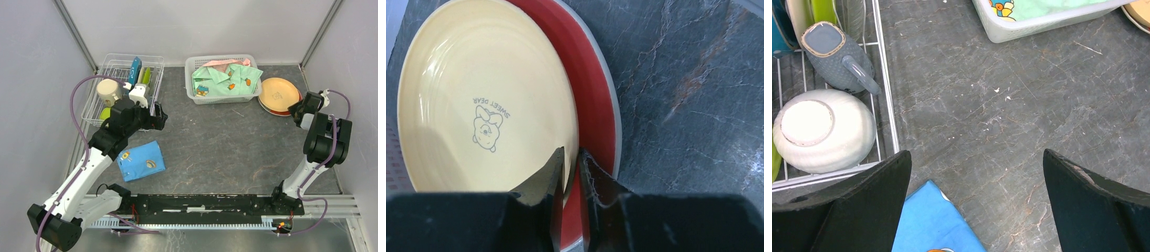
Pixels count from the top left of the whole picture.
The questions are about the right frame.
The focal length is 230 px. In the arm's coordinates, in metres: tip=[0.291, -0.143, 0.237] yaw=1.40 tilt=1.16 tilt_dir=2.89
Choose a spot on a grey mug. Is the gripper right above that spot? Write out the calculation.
Grey mug: at (837, 55)
Going straight down, the gripper lands at: (952, 176)
Gap right in the picture ~ -0.144 m
Gap up in the picture ~ 0.130 m
Picture right, in the arm's axes = (cos(yaw), sin(yaw)) = (cos(1.40), sin(1.40)) = (0.170, 0.985)
Picture up, in the arm's axes = (-sin(yaw), cos(yaw)) = (-0.985, 0.170)
Move = gap right * picture right + gap up * picture up = -0.144 * (0.170, 0.985) + 0.130 * (-0.985, 0.170) = (-0.153, -0.120) m
Goal = tip + move = (0.291, -0.143) + (-0.153, -0.120) = (0.138, -0.263) m
Distance to move = sqrt((-0.153)**2 + (-0.120)**2) = 0.194 m
Lined up (within 0.02 m)? 0.194 >= 0.02, so no
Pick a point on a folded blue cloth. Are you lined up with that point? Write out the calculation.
Folded blue cloth: at (928, 221)
Going straight down, the gripper lands at: (952, 176)
Gap right in the picture ~ -0.034 m
Gap up in the picture ~ -0.065 m
Picture right, in the arm's axes = (cos(yaw), sin(yaw)) = (cos(1.40), sin(1.40)) = (0.170, 0.985)
Picture up, in the arm's axes = (-sin(yaw), cos(yaw)) = (-0.985, 0.170)
Move = gap right * picture right + gap up * picture up = -0.034 * (0.170, 0.985) + (-0.065) * (-0.985, 0.170) = (0.058, -0.045) m
Goal = tip + move = (0.291, -0.143) + (0.058, -0.045) = (0.349, -0.188) m
Distance to move = sqrt(0.058**2 + (-0.045)**2) = 0.073 m
Lined up (within 0.02 m)? 0.073 >= 0.02, so no
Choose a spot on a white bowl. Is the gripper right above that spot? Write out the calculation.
White bowl: at (824, 131)
Going straight down, the gripper lands at: (952, 176)
Gap right in the picture ~ -0.155 m
Gap up in the picture ~ 0.043 m
Picture right, in the arm's axes = (cos(yaw), sin(yaw)) = (cos(1.40), sin(1.40)) = (0.170, 0.985)
Picture up, in the arm's axes = (-sin(yaw), cos(yaw)) = (-0.985, 0.170)
Move = gap right * picture right + gap up * picture up = -0.155 * (0.170, 0.985) + 0.043 * (-0.985, 0.170) = (-0.069, -0.145) m
Goal = tip + move = (0.291, -0.143) + (-0.069, -0.145) = (0.222, -0.288) m
Distance to move = sqrt((-0.069)**2 + (-0.145)**2) = 0.161 m
Lined up (within 0.02 m)? 0.161 >= 0.02, so no
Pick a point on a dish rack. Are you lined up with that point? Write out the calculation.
Dish rack: at (887, 95)
Going straight down, the gripper lands at: (952, 176)
Gap right in the picture ~ -0.098 m
Gap up in the picture ~ 0.107 m
Picture right, in the arm's axes = (cos(yaw), sin(yaw)) = (cos(1.40), sin(1.40)) = (0.170, 0.985)
Picture up, in the arm's axes = (-sin(yaw), cos(yaw)) = (-0.985, 0.170)
Move = gap right * picture right + gap up * picture up = -0.098 * (0.170, 0.985) + 0.107 * (-0.985, 0.170) = (-0.122, -0.078) m
Goal = tip + move = (0.291, -0.143) + (-0.122, -0.078) = (0.169, -0.221) m
Distance to move = sqrt((-0.122)**2 + (-0.078)**2) = 0.145 m
Lined up (within 0.02 m)? 0.145 >= 0.02, so no
